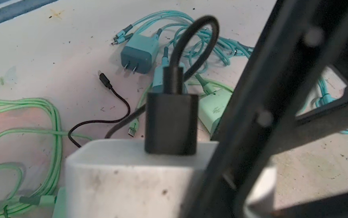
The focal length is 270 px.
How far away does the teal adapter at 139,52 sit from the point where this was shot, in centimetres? The camera is 36.4 cm from the teal adapter at 139,52.
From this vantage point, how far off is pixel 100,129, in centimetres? About 31.9 cm from the camera.
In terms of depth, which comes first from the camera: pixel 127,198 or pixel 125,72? The nearer one is pixel 127,198.
